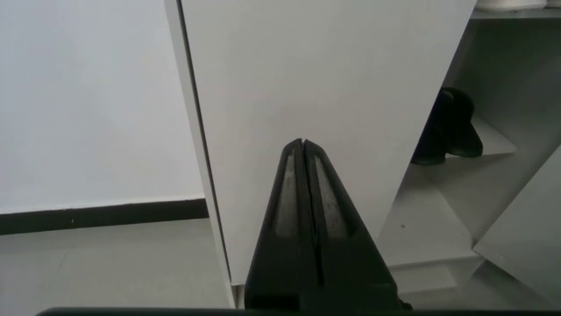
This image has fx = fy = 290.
The surface at (341,108) is how far from the camera? Reply in plain English.
Answer: Relative to the camera, the surface at (341,108) sits at a depth of 0.273 meters.
Estimate depth: the door at (307,70). Reply in plain English.
Answer: The door at (307,70) has a depth from the camera of 0.242 meters.
need distance the door at (307,70) to the surface at (259,50)
Reply in plain English.
Answer: The estimated distance from the surface at (259,50) to the door at (307,70) is 0.045 meters.
Does the camera see the surface at (401,125) at a greater distance than the surface at (90,244)? (yes/no)
Answer: no
What is the depth value of the surface at (62,147)? Reply in plain English.
Answer: The depth of the surface at (62,147) is 0.578 meters.
